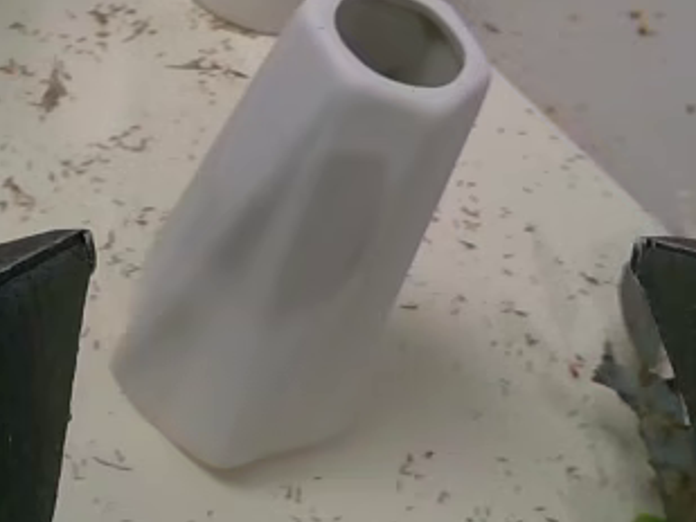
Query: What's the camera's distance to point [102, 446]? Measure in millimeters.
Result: 253mm
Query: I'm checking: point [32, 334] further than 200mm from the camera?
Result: no
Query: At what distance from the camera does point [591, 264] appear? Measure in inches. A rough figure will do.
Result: 15in
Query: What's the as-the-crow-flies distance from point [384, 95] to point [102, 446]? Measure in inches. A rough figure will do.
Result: 6in
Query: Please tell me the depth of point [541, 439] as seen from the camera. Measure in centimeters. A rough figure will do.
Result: 31cm
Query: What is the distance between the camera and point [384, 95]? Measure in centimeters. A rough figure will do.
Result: 17cm
